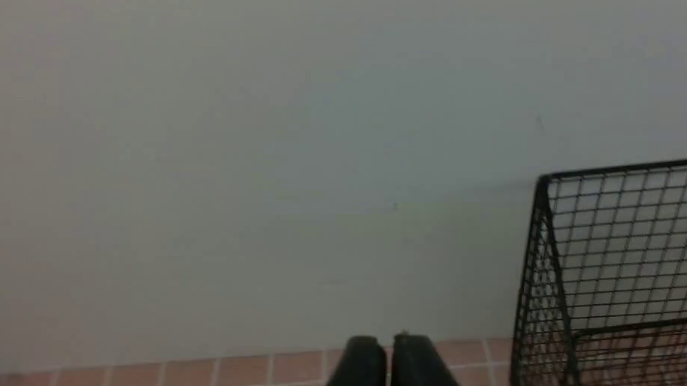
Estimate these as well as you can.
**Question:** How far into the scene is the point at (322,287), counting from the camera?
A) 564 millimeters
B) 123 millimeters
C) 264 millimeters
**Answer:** A) 564 millimeters

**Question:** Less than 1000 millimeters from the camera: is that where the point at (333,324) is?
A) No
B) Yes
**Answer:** B) Yes

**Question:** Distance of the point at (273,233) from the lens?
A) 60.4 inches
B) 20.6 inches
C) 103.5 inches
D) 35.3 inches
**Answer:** B) 20.6 inches

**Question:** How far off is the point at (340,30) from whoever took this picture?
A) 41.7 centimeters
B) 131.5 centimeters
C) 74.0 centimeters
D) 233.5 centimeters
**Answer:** A) 41.7 centimeters

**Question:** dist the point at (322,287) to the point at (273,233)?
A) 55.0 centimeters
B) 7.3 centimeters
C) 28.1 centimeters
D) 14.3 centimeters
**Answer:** B) 7.3 centimeters

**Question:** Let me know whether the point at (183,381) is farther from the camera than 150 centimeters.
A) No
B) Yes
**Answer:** A) No

